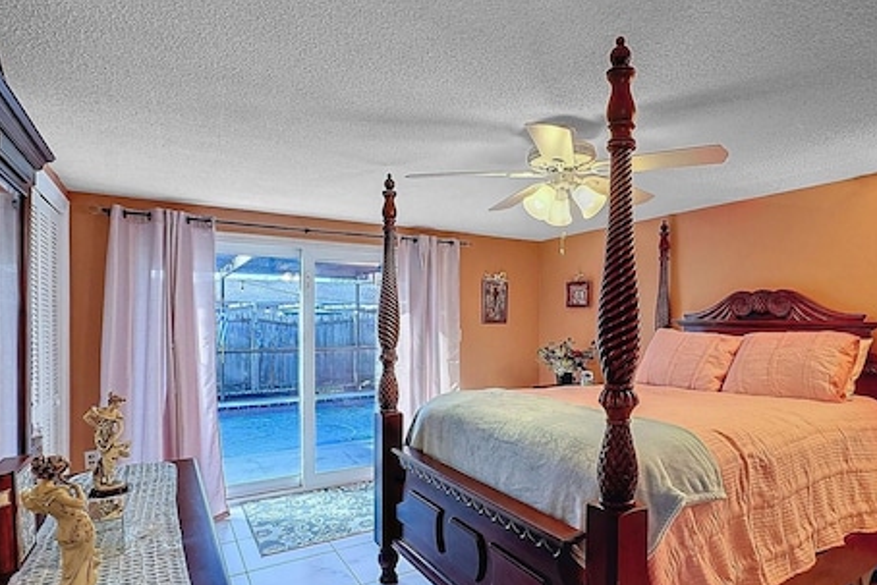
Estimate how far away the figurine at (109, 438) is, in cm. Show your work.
Edges: (109, 392), (119, 494)
Real size: about 30.0 cm
Size in the image = sqrt((119 - 109)^2 + (494 - 392)^2) = 102 px
Focal length: about 520 px
Distance from the camera = focal length * real size / size in the image = 520 * 30.0 / 102 = 152.9 cm
